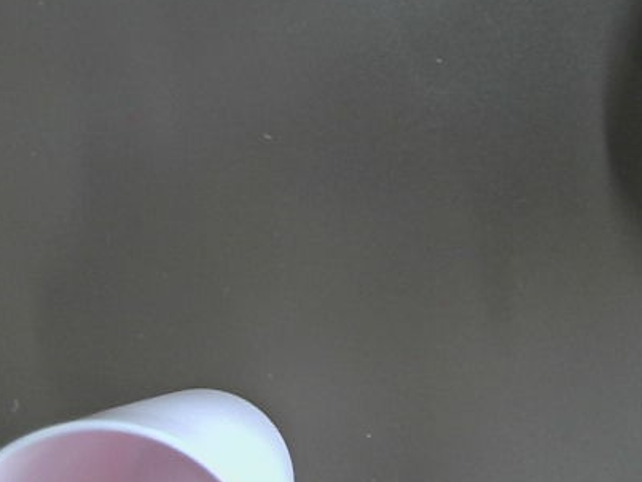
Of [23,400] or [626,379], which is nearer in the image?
[626,379]

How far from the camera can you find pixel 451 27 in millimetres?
228

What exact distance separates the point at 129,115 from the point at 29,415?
0.10 meters

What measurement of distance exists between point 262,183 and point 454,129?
0.207 feet

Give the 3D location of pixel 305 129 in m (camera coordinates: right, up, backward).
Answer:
(-0.005, 0.035, -0.233)

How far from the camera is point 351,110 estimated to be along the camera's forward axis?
9.12 inches

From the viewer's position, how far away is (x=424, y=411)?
0.753ft

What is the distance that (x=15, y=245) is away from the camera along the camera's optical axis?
0.24 meters

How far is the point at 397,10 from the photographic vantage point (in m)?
0.23

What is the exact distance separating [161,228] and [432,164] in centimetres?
8.9

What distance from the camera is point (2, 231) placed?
244mm

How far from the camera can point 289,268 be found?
0.23 meters

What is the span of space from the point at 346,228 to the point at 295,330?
0.118 ft

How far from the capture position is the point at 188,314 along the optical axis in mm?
238

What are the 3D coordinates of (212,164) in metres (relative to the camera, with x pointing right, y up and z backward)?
(-0.035, 0.025, -0.236)

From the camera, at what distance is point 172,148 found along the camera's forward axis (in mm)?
238

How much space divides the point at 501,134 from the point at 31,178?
0.15 m

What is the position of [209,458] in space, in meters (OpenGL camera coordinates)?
(-0.026, -0.051, -0.174)

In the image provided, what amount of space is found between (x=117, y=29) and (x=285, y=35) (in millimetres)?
55
